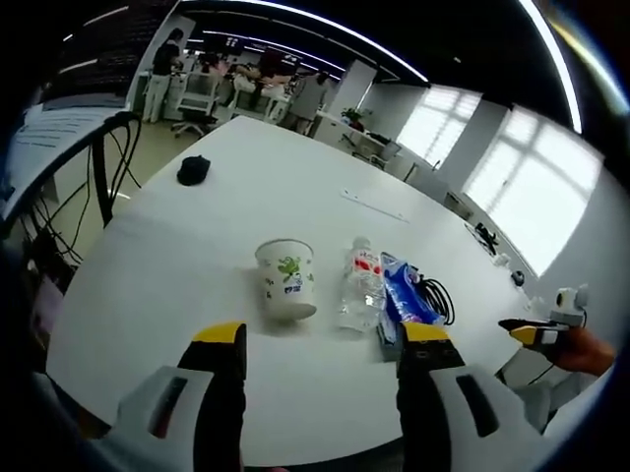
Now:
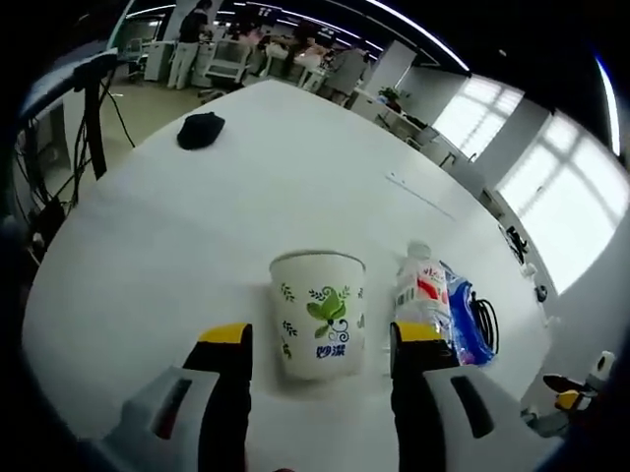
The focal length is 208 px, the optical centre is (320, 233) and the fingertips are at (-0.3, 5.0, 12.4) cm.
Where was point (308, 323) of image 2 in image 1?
[279, 276]
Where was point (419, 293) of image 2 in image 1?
[357, 269]
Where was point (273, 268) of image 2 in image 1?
[257, 255]
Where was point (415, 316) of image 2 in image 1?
[356, 286]
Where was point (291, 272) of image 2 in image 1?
[268, 252]
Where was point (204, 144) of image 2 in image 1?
[198, 180]
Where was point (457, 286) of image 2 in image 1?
[398, 268]
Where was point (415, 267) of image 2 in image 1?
[355, 253]
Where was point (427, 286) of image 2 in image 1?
[363, 264]
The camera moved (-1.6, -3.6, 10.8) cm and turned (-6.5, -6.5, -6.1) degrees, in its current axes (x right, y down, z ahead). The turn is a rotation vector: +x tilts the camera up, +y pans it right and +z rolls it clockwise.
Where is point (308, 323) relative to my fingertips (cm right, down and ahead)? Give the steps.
In image 1: (279, 276)
Lens distortion: small
With the camera's turn undone = (279, 276) rotated by (6.5, 6.5, 6.1) degrees = (301, 248)
Disparity in y = 248 − 323 = -75 px
Pixels from centre = 248 − 233 = 15 px
Depth = (focal length × move down − pixels from centre × move ahead) / disparity = (208 × (-3.6) − 15 × 10.8) / (-75) = (-748.8 − 162) / (-75) = -910.8 / (-75) = 12.1 cm
Right of the camera ≈ -0.8 cm
Down from the camera ≈ 5.6 cm
From the fingertips = (right, down, depth) − fingertips = (-0.8, 5.6, 12.1) − (-0.3, 5.0, 12.4) = (-0.5, 0.6, -0.3) cm
Between the fingers? yes
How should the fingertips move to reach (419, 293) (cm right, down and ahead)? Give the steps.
In image 1: (357, 269)
Lens distortion: too large to triangulate
Depth by eye ≈ 18.3 cm
Right of the camera ≈ 9.8 cm
Down from the camera ≈ 6.0 cm
From the fingertips = (right, down, depth) − fingertips = (9.8, 6.0, 18.3) − (-0.3, 5.0, 12.4) = (10.1, 1.0, 5.9) cm
Between the fingers? no
